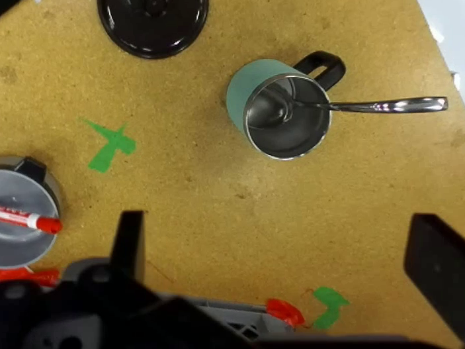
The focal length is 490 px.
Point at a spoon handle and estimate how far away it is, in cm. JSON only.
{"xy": [434, 103], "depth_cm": 40.1}
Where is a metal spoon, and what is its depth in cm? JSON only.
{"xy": [275, 116], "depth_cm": 53.5}
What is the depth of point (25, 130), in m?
0.573
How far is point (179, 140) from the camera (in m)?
0.598
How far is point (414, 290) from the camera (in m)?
0.725
